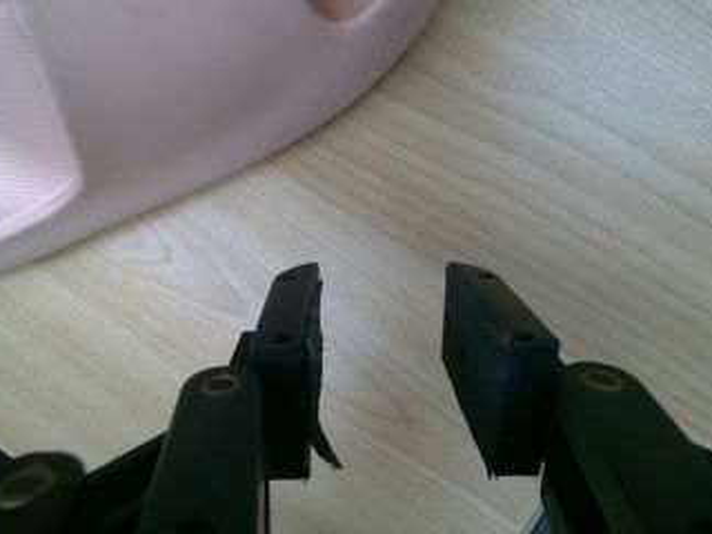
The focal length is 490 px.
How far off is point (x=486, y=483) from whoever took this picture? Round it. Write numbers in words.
seven inches
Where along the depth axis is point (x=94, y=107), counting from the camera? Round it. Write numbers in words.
five inches
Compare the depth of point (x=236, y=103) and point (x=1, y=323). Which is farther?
point (x=1, y=323)
